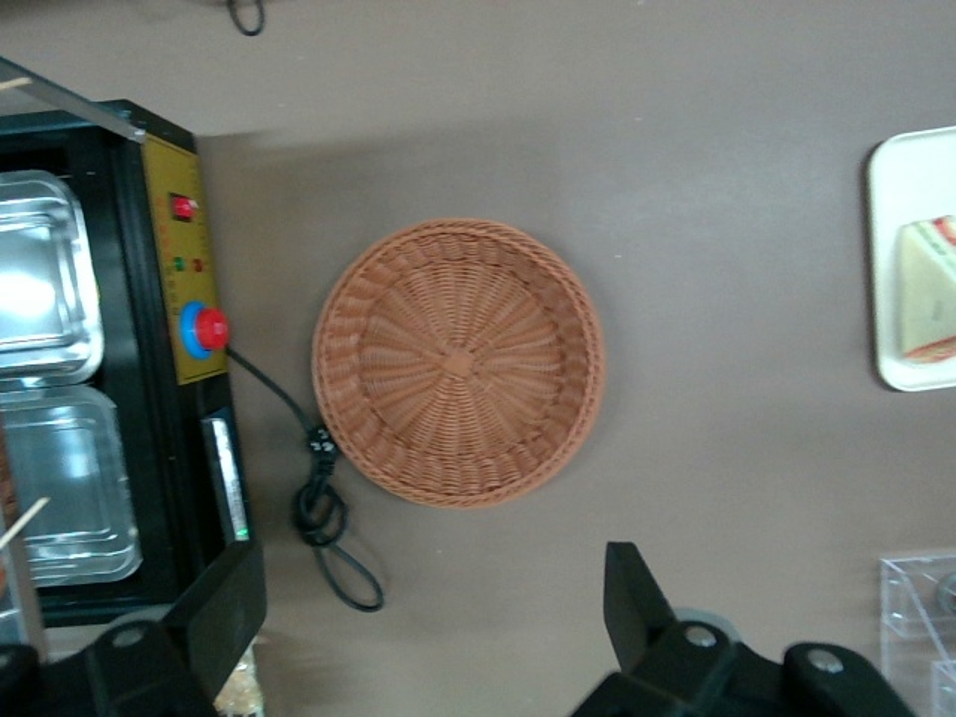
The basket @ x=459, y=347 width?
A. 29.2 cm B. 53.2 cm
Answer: A
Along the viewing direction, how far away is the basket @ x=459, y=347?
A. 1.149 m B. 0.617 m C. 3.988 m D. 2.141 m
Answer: B
